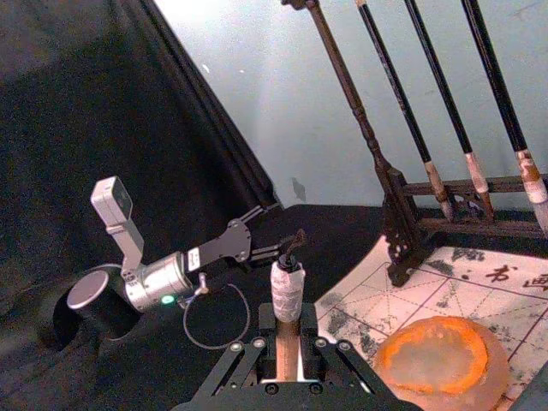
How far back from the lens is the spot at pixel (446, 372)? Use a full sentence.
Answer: Along the camera's viewing axis, the spot at pixel (446, 372) is 25.7 centimeters out.
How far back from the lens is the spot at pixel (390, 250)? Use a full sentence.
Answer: Along the camera's viewing axis, the spot at pixel (390, 250) is 39.9 centimeters out.
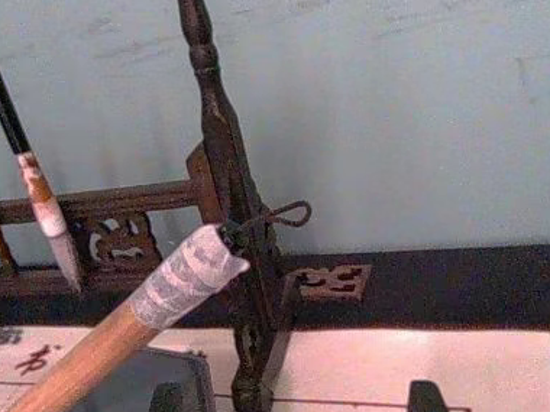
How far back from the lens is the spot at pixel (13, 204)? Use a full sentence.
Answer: Along the camera's viewing axis, the spot at pixel (13, 204) is 30.3 centimeters out.
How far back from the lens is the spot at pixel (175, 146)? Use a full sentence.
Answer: Along the camera's viewing axis, the spot at pixel (175, 146) is 40.4 centimeters out.
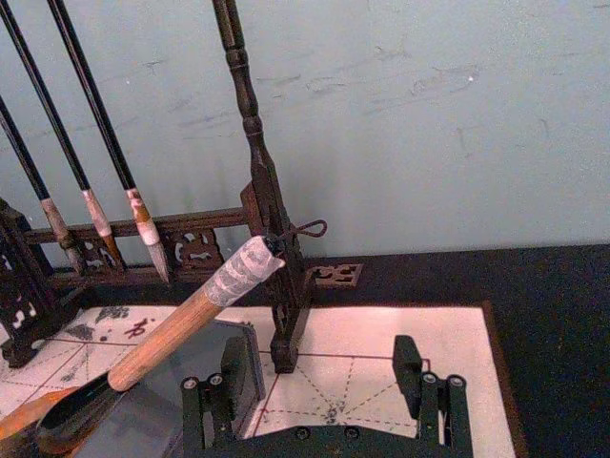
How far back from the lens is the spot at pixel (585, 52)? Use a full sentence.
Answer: Along the camera's viewing axis, the spot at pixel (585, 52) is 27.2 centimeters out.
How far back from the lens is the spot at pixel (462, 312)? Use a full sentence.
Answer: Along the camera's viewing axis, the spot at pixel (462, 312) is 28.0 centimeters out.
